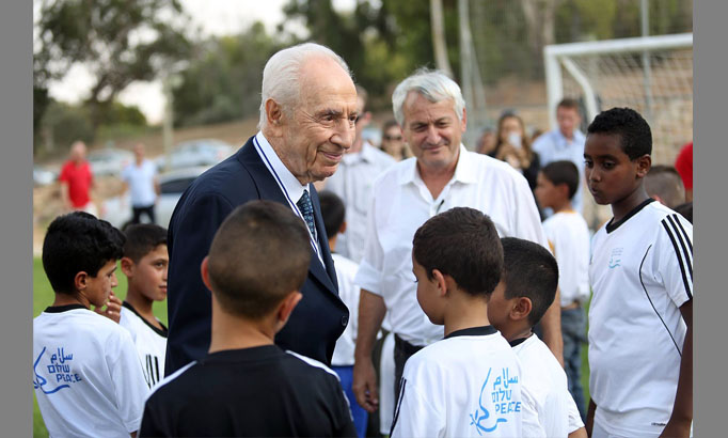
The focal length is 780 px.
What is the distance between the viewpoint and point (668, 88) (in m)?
11.5

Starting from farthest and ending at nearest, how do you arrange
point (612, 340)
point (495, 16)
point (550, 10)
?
point (550, 10), point (495, 16), point (612, 340)

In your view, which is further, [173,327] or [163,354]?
[163,354]

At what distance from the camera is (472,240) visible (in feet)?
9.07

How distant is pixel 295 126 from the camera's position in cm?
286

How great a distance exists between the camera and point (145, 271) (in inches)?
162

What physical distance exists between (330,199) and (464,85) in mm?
11016

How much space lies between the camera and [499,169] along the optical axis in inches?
154

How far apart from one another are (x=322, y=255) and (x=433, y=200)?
3.76ft

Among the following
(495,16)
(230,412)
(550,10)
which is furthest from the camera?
(550,10)

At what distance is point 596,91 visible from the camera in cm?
1261

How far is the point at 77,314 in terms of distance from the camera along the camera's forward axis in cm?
322

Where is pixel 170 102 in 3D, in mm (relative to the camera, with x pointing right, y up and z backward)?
(-12409, 7487, -49844)

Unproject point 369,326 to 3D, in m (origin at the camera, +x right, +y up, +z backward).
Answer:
(0.03, -0.57, -4.12)

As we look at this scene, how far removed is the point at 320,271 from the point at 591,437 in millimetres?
1593

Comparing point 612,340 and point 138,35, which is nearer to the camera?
point 612,340

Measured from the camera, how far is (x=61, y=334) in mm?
3156

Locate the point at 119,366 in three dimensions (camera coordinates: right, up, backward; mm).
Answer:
(-968, -584, -3076)

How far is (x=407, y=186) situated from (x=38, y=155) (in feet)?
141

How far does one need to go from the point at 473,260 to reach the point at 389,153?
21.9 feet

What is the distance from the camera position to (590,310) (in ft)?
11.1

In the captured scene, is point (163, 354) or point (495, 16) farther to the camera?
point (495, 16)

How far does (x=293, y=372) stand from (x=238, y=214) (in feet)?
1.51
